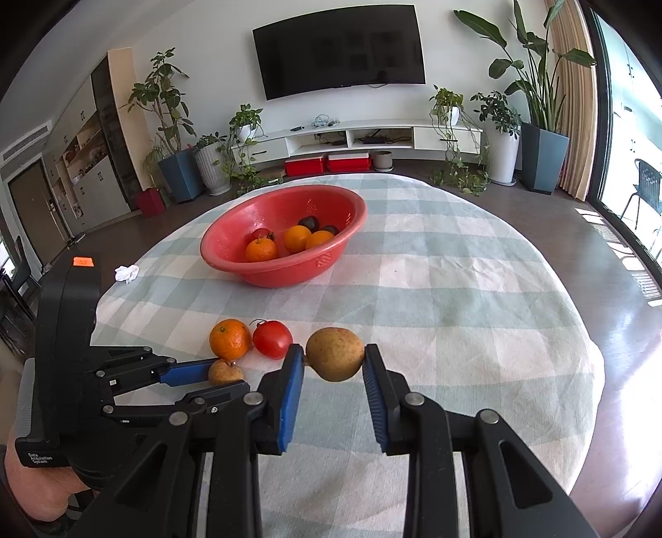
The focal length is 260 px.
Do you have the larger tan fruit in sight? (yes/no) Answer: Yes.
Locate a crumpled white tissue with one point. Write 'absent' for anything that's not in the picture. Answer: (x=126, y=273)
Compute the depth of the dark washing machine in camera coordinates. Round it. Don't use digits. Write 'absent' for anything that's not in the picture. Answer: absent
